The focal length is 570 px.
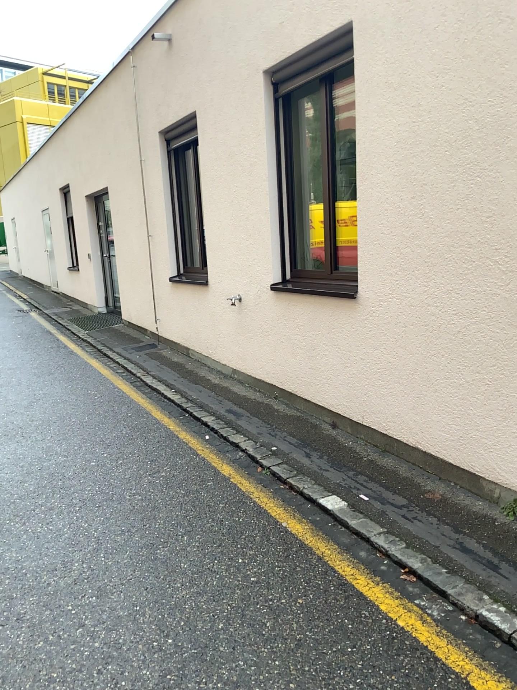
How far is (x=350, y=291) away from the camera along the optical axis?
4.08 m

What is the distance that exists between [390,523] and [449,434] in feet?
2.24

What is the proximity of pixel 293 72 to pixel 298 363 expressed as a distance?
2.24 metres

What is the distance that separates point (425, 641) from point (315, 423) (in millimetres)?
2352

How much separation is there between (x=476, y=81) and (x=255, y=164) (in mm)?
2216

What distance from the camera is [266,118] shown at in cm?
462

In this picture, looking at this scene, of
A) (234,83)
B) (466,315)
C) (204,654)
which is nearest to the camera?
(204,654)

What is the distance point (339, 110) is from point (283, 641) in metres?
3.57

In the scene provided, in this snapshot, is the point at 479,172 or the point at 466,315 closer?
the point at 479,172

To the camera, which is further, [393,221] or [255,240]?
[255,240]

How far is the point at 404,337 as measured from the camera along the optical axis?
11.6 feet

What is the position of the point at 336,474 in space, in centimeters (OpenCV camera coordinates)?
(50, 86, 360)

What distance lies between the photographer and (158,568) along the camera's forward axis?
2684 millimetres

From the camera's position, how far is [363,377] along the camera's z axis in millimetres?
3977

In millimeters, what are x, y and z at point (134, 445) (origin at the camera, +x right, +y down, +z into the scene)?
(-905, 790, 4219)

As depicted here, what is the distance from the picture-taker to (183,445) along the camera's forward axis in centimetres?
423

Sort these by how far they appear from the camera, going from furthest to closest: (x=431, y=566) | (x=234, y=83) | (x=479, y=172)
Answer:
(x=234, y=83) > (x=479, y=172) > (x=431, y=566)

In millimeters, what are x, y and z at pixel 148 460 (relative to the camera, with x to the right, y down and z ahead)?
(-751, 848, 3934)

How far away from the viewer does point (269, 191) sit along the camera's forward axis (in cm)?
472

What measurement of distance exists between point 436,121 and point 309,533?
2286 mm

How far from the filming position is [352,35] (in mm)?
3590

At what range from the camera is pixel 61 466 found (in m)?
3.83

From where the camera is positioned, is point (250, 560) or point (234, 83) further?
point (234, 83)
